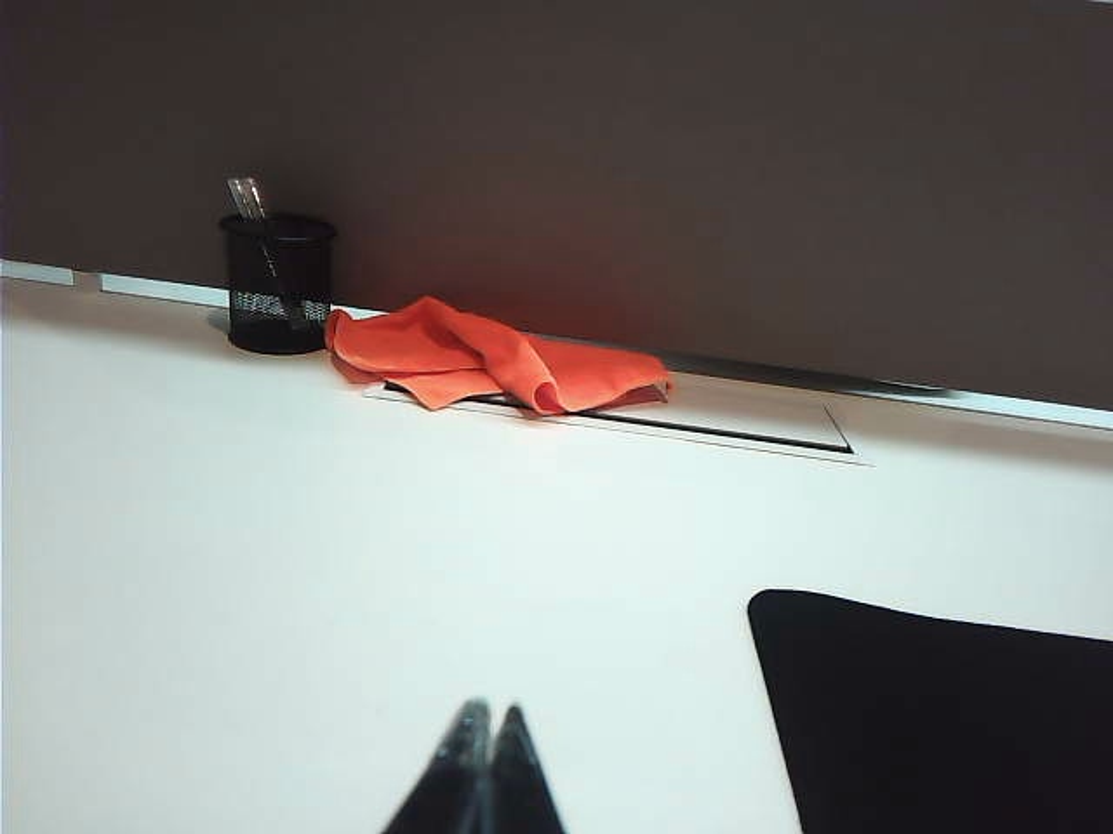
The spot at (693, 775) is 0.0 cm above the table.
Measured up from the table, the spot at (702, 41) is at 27.8 cm.
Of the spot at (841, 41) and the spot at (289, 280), the spot at (289, 280) is lower.
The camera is 25.1 cm above the table.
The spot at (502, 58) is 24.7 cm above the table.
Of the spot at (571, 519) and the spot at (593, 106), the spot at (593, 106) is higher.
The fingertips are 17.7 cm off the table.
